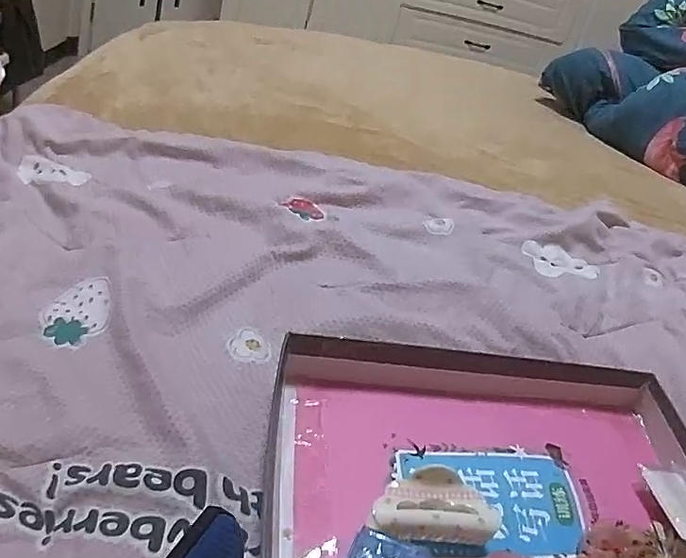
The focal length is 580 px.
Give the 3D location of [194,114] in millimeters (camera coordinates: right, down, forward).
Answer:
(-237, -255, 864)

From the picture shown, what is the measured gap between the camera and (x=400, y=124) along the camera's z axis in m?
0.983

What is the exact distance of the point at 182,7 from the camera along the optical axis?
294.1 centimetres

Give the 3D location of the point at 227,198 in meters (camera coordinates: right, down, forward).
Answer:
(-0.121, -0.084, 0.593)

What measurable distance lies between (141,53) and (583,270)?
101.6cm

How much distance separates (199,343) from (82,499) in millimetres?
151

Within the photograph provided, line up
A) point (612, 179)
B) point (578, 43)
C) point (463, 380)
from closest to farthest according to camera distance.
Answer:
1. point (463, 380)
2. point (612, 179)
3. point (578, 43)

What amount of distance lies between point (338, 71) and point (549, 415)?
1.019 metres

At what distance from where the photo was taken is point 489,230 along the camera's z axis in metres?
0.654

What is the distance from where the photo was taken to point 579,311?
0.540 m

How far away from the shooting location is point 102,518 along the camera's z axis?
29.5 centimetres

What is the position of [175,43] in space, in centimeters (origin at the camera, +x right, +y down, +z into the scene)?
(-41.5, -55.2, 125.8)

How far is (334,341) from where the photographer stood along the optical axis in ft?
1.333

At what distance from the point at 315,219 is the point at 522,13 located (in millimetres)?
2387

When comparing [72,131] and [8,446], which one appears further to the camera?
[72,131]

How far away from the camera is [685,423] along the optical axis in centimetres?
42.2

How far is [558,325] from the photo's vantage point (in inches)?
20.26

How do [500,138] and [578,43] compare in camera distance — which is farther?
[578,43]

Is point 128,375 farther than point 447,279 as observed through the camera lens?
No

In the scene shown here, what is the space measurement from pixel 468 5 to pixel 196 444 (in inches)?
102.53

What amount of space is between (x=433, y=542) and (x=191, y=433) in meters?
0.162

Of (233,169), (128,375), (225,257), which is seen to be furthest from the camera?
(233,169)

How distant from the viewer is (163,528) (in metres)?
0.297
